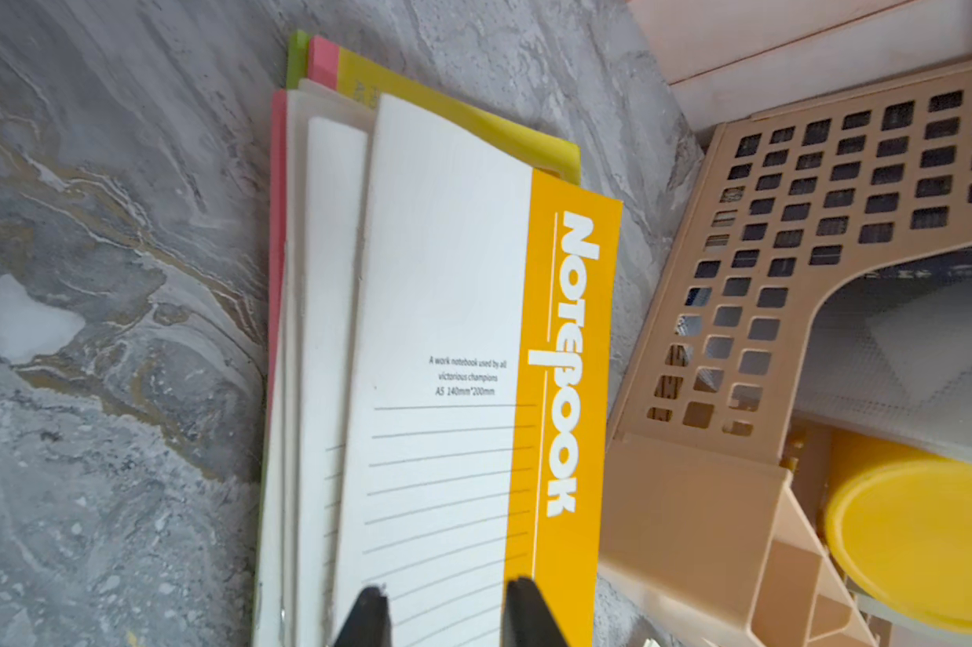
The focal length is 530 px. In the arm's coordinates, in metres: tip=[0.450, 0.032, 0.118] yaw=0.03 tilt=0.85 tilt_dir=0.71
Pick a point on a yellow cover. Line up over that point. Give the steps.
Yellow cover: at (564, 391)
Where the gripper would land: (271, 496)
Gap right in the image ≈ 0.117 m
Gap up in the image ≈ 0.020 m
Image right, in the arm's axes = (cos(yaw), sin(yaw)) = (cos(0.03), sin(0.03)) = (1.000, 0.030)
Image up, in the arm's axes = (-sin(yaw), cos(yaw)) = (-0.030, 1.000)
Move = gap right * image right + gap up * image up = 0.117 * (1.000, 0.030) + 0.020 * (-0.030, 1.000) = (0.116, 0.024) m
Goal = tip + move = (0.450, 0.032) + (0.116, 0.024) = (0.566, 0.056) m
Length of the move = sqrt(0.116^2 + 0.024^2) = 0.118 m
Lined up to begin with (within 0.02 m)? 0.118 >= 0.02, so no
